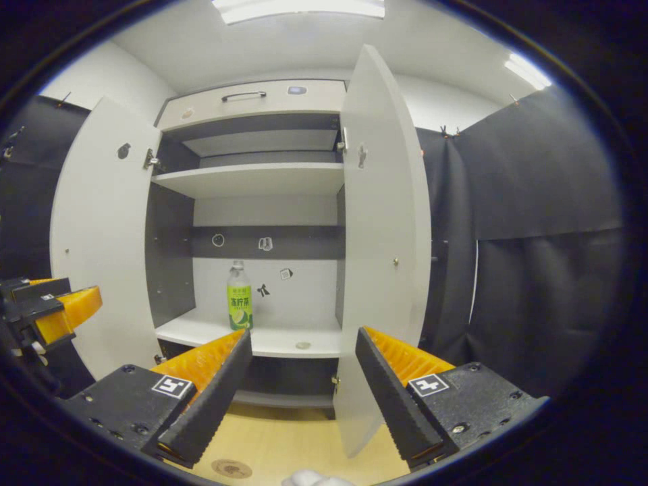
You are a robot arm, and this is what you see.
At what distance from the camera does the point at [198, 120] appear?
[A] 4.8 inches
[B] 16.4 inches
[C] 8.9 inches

[B]

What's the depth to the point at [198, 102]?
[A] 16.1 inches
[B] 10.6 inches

[A]

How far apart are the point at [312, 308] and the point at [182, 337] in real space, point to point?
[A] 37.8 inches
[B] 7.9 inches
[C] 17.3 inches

[C]

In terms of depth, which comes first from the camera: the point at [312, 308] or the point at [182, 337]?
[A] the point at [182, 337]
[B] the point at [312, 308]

[A]

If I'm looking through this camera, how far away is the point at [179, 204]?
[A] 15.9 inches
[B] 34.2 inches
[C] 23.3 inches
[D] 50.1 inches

[C]

